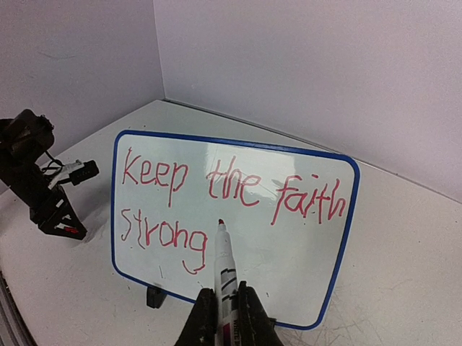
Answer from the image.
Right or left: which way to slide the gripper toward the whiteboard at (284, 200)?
In the photo, the whiteboard at (284, 200) is found to the right of the gripper.
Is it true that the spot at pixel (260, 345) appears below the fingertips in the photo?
Yes.
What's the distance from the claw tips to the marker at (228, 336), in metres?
Distance from the claw tips to the marker at (228, 336) is estimated at 0.023 metres.
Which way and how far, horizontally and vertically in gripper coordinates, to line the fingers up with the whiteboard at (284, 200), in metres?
The alignment correction needed for the whiteboard at (284, 200) in the tool frame is 0.060 metres to the right and 0.048 metres down.
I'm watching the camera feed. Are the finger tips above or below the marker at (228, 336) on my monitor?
The finger tips appear above the marker at (228, 336) in the picture.
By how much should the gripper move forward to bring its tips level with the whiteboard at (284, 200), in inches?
Counting only the direction the gripper points, the whiteboard at (284, 200) is ahead of the jaw tips by 6.1 inches.
